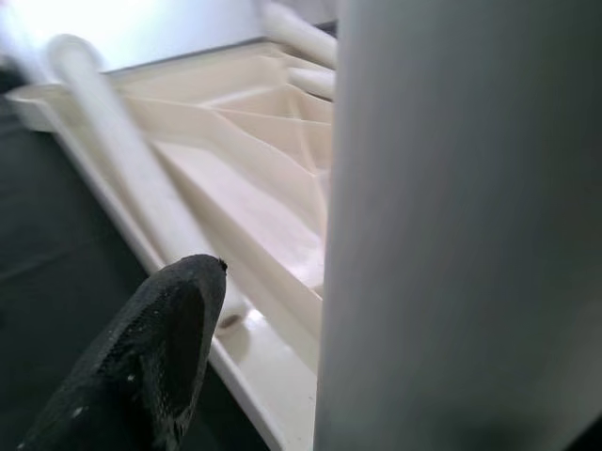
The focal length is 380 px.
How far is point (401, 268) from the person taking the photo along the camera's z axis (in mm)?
52

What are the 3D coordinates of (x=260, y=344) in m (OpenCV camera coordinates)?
(-0.021, 0.061, 0.188)

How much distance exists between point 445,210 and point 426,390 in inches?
1.07

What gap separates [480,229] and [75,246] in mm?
303

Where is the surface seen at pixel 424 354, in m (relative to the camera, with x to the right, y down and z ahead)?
(0.017, 0.018, 0.052)

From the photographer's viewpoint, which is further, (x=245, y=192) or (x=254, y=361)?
(x=245, y=192)

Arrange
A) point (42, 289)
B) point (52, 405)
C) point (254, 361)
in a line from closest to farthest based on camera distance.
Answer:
point (52, 405) → point (254, 361) → point (42, 289)

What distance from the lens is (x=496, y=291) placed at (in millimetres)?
43

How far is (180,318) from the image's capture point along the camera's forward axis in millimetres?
73

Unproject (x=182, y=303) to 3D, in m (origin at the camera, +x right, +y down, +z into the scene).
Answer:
(-0.024, 0.016, 0.074)

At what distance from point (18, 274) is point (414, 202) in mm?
302

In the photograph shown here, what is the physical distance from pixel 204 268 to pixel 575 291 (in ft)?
0.23

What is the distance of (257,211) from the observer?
26.5 centimetres

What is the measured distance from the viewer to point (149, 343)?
0.07m

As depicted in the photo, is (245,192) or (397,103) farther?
(245,192)

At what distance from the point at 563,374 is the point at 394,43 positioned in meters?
0.06

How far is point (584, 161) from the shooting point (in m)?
0.04

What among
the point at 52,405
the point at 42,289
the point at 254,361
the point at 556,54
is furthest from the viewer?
the point at 42,289

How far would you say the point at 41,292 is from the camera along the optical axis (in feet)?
0.82

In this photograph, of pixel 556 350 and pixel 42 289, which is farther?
pixel 42 289

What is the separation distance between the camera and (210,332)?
82 millimetres

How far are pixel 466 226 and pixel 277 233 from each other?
0.681 ft

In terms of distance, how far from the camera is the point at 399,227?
2.00 inches
